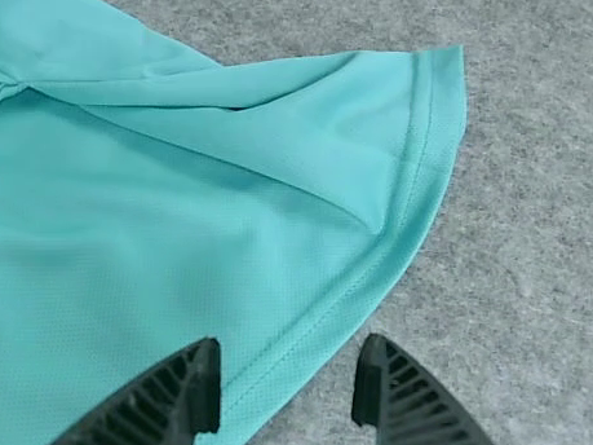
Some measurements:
The surface at 304,397 is at a depth of 20 cm.
The surface at 91,317 appears at a camera distance of 20 cm.
The surface at 557,441 lies at roughly 21 cm from the camera.
